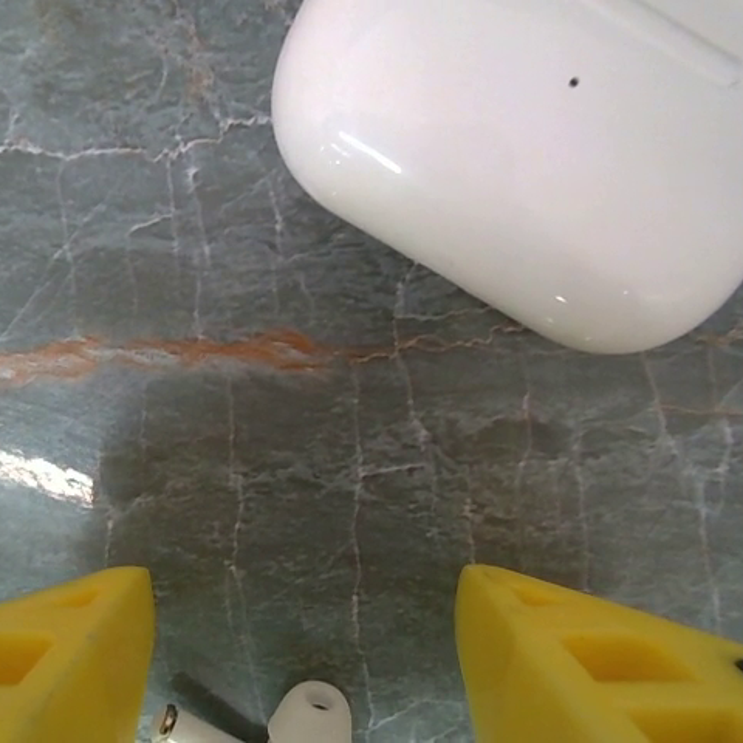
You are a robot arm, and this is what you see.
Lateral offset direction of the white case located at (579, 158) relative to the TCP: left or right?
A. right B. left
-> A
